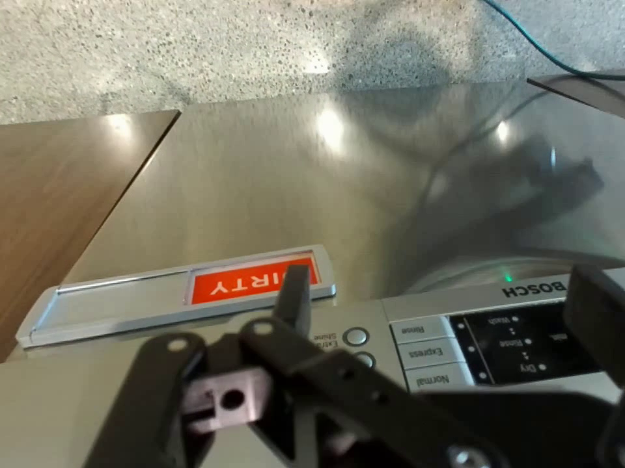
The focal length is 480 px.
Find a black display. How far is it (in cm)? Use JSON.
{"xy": [506, 353], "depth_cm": 22.2}
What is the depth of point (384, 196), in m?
0.41
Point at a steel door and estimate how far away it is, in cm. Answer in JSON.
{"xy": [265, 182], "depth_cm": 45.4}
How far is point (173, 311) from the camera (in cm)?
26.2
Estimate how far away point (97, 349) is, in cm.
24.1
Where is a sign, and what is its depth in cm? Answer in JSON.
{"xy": [178, 295], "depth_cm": 27.6}
